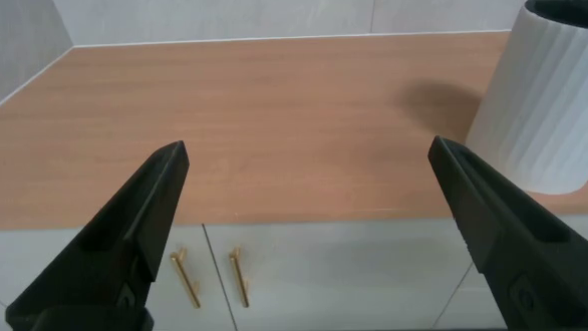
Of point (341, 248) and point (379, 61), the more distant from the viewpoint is point (379, 61).
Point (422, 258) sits 50.5 centimetres from the camera.
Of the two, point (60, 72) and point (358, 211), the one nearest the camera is point (358, 211).
